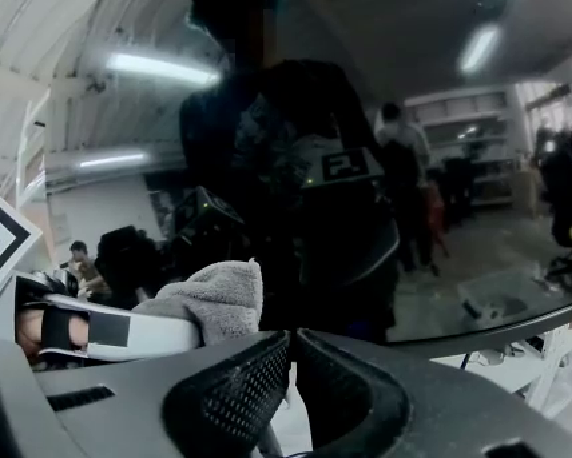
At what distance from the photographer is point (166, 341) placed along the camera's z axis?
10.9 cm

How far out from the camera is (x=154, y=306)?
124 millimetres

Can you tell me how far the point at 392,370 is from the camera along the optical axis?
0.055 meters

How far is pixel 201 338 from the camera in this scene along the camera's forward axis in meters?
0.128

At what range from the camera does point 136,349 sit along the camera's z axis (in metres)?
0.096

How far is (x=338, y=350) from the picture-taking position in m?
0.076

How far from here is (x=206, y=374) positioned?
5.7 centimetres

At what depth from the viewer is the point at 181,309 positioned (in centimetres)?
12.5

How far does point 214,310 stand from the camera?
12.3 centimetres
